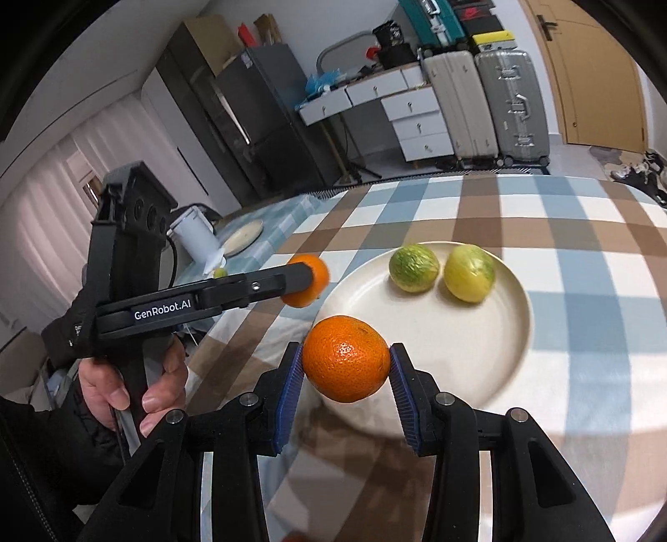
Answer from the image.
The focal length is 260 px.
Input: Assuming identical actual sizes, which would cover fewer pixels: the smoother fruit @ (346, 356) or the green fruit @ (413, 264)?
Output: The green fruit
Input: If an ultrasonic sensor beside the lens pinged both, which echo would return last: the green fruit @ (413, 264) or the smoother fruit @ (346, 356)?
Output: The green fruit
